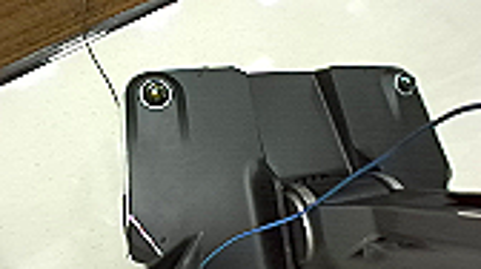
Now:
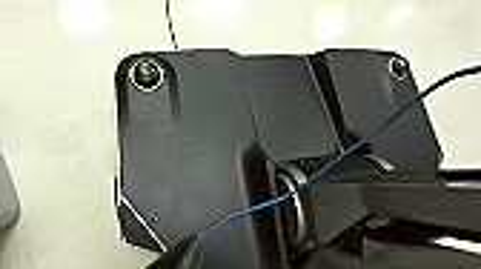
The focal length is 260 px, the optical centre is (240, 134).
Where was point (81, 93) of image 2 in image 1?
[64, 182]
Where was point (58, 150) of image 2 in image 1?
[63, 248]
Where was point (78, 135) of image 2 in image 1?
[78, 226]
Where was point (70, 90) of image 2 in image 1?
[51, 183]
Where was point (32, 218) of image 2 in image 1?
out of view
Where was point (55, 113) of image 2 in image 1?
[45, 212]
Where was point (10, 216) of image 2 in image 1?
out of view
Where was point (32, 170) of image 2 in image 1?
out of view
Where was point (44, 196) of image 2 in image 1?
out of view
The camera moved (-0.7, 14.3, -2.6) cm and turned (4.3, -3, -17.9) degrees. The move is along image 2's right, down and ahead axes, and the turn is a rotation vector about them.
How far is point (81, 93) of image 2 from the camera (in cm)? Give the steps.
Same point in image 1: (64, 182)
Lens distortion: small
Corrected for the turn = (64, 182) rotated by (-4.3, 3, 17.9) degrees = (73, 147)
Parallax in y = 147 - 93 = 54 px
Pixels from centre = 147 - 134 = 13 px
Depth = (focal length * move down - pixels from centre * move ahead) / parallax = (260 * 14.3 - 13 * (-2.6)) / 54 = (3718 - (-33.8)) / 54 = 3751.8 / 54 = 69.5 cm
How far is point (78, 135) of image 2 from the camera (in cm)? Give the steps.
Same point in image 1: (78, 226)
Lens distortion: small
Corrected for the turn = (78, 226) rotated by (-4.3, 3, 17.9) degrees = (70, 192)
Parallax in y = 192 - 135 = 57 px
Pixels from centre = 192 - 134 = 58 px
Depth = (focal length * move down - pixels from centre * move ahead) / parallax = (260 * 14.3 - 58 * (-2.6)) / 57 = (3718 - (-150.8)) / 57 = 3868.8 / 57 = 67.9 cm
